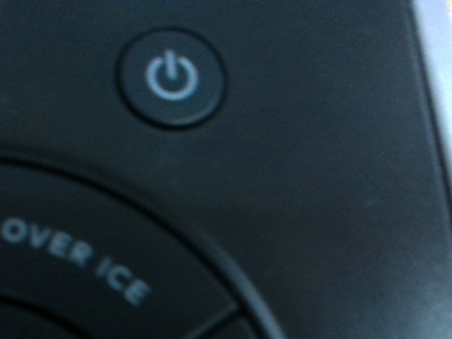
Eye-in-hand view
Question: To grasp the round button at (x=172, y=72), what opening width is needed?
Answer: Roughly 1.2 centimetres

